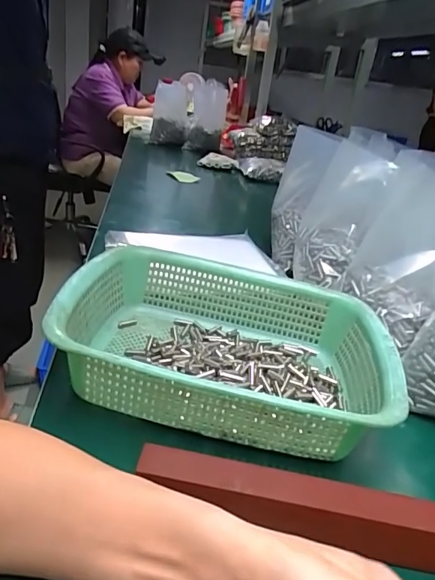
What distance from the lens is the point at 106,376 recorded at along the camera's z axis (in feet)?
1.164

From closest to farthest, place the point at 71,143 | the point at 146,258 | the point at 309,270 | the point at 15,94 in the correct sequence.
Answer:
the point at 146,258 → the point at 309,270 → the point at 15,94 → the point at 71,143

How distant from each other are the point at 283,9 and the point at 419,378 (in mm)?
1162

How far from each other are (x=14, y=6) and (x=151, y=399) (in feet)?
2.682

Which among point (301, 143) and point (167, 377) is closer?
point (167, 377)

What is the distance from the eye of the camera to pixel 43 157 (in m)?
0.966

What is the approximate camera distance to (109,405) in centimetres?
37.4

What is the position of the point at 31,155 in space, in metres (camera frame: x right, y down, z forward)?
(-0.384, -0.278, 0.956)

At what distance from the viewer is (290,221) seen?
30.16 inches

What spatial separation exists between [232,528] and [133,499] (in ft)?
0.175

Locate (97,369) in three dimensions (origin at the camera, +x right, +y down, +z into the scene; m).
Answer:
(-0.092, 0.061, 0.353)

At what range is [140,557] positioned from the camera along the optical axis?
226mm

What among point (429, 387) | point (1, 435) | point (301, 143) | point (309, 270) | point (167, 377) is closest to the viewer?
point (1, 435)

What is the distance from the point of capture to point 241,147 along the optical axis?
149.5 centimetres

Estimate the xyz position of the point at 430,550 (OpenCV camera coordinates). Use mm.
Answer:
(137, 169, 299)

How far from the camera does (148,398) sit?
0.360 meters

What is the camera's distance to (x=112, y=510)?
0.783 ft

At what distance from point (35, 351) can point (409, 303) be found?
1023 mm

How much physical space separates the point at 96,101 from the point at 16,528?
207.8 cm

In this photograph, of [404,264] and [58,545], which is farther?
[404,264]

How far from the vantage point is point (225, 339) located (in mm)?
515
